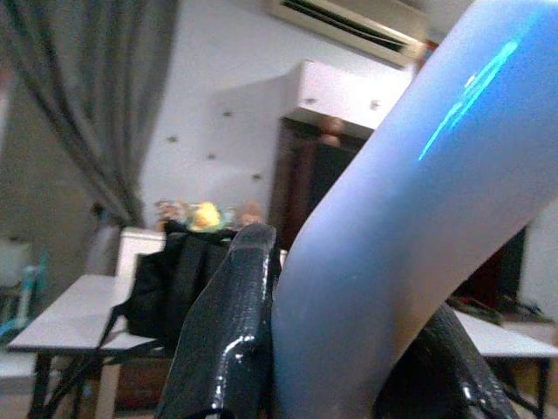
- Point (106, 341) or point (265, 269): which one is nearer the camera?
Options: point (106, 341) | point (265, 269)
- point (265, 269)
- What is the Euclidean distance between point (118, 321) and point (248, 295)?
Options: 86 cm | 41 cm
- 86 cm
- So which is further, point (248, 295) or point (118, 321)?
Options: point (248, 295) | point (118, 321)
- point (118, 321)
